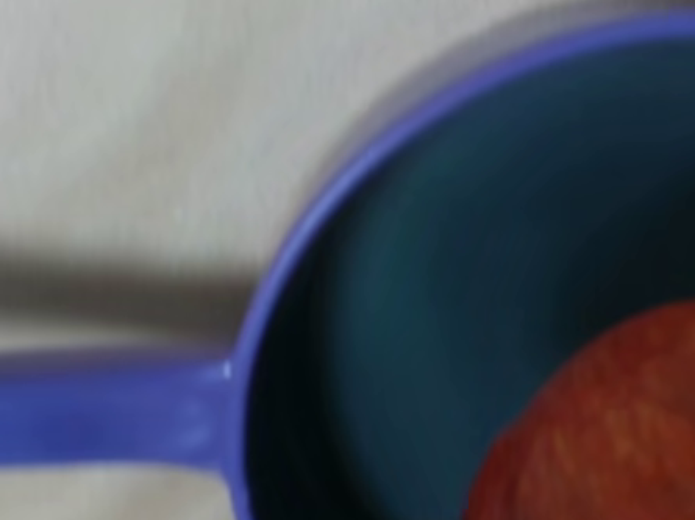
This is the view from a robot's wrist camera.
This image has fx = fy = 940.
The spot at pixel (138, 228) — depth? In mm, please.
It's roughly 179 mm from the lens.
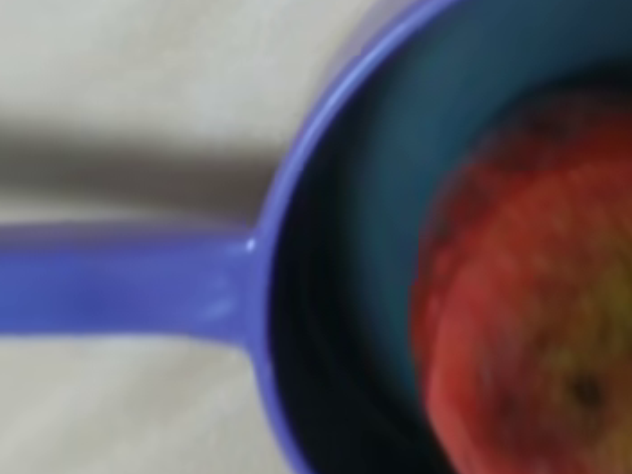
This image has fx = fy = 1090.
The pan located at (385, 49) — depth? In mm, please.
It's roughly 157 mm from the lens.
